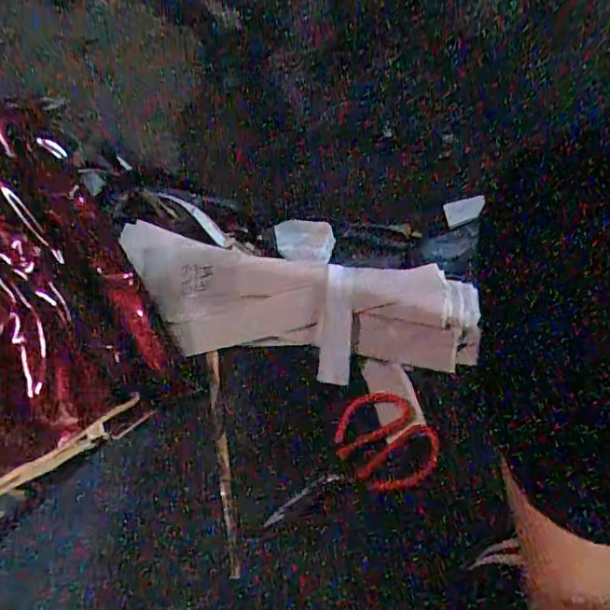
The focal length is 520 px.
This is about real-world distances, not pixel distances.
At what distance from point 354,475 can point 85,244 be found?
1.393 feet

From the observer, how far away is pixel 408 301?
70.5 centimetres

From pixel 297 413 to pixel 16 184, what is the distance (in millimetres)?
412

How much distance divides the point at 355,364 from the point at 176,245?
311mm

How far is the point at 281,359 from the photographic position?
66.8 cm

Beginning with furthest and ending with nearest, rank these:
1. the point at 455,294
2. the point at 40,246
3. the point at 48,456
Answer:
1. the point at 455,294
2. the point at 40,246
3. the point at 48,456

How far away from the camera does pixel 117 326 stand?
25.71 inches

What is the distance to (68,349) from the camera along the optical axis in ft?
2.06

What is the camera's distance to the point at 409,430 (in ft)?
2.02

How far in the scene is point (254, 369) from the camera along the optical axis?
660mm

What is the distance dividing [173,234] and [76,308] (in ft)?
0.57

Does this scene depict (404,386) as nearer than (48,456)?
No

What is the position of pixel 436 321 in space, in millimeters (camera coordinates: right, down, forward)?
(172, 21, 687)

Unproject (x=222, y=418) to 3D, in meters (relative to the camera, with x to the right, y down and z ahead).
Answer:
(-0.102, 0.140, 0.645)

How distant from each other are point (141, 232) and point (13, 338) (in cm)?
22.0

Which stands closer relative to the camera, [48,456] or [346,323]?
[48,456]

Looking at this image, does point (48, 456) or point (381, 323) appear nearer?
point (48, 456)

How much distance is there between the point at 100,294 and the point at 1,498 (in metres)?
0.24

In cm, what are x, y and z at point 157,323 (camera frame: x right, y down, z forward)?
(-18.7, 2.3, 66.0)

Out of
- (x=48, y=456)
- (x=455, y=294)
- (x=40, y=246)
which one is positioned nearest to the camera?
(x=48, y=456)

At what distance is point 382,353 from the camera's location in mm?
671

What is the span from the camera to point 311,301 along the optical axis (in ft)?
2.28

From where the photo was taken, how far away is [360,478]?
1.908ft
